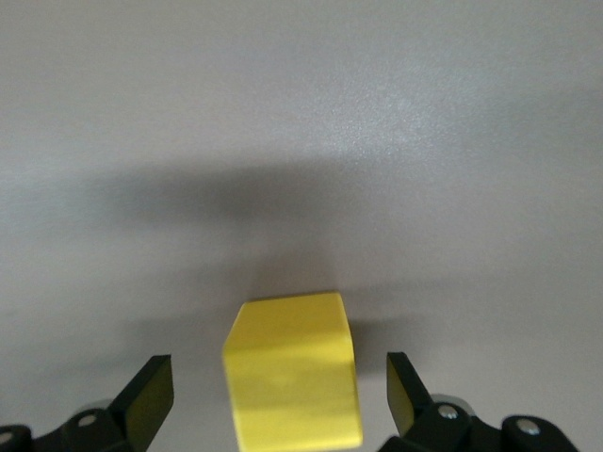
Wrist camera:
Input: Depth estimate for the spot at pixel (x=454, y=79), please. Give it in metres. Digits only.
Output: 0.161
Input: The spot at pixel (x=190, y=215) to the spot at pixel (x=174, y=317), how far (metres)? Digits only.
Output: 0.052
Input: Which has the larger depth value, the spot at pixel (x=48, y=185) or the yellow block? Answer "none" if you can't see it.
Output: spot at pixel (x=48, y=185)
